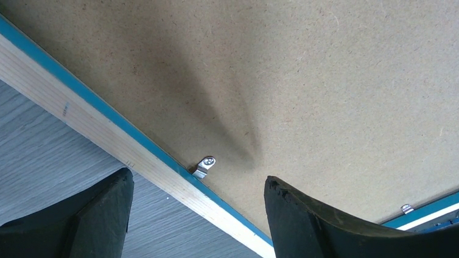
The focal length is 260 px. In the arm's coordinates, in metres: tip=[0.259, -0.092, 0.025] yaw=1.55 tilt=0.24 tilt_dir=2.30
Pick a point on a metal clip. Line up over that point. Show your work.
Metal clip: at (205, 165)
Where the gripper would land: (195, 160)
Error right in the image ≈ 0.006 m
Error up in the image ≈ -0.005 m
Image right, in the arm's axes = (cos(yaw), sin(yaw)) = (cos(1.55), sin(1.55)) = (0.021, 1.000)
Image up, in the arm's axes = (-sin(yaw), cos(yaw)) = (-1.000, 0.021)
Move = error right * image right + error up * image up = 0.006 * (0.021, 1.000) + (-0.005) * (-1.000, 0.021) = (0.005, 0.006) m
New position = tip + move = (0.259, -0.092) + (0.005, 0.006) = (0.264, -0.086) m
Distance to move = sqrt(0.005^2 + 0.006^2) = 0.008 m
Lined up before the move (within 0.02 m)? 0.008 < 0.02, so yes
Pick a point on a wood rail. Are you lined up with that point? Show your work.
Wood rail: at (99, 125)
Where the gripper would land: (195, 160)
Error right in the image ≈ -0.045 m
Error up in the image ≈ 0.041 m
Image right, in the arm's axes = (cos(yaw), sin(yaw)) = (cos(1.55), sin(1.55)) = (0.021, 1.000)
Image up, in the arm's axes = (-sin(yaw), cos(yaw)) = (-1.000, 0.021)
Move = error right * image right + error up * image up = -0.045 * (0.021, 1.000) + 0.041 * (-1.000, 0.021) = (-0.042, -0.044) m
New position = tip + move = (0.259, -0.092) + (-0.042, -0.044) = (0.217, -0.136) m
Distance to move = sqrt((-0.042)^2 + (-0.044)^2) = 0.061 m
Lined up (within 0.02 m)? 0.061 >= 0.02, so no
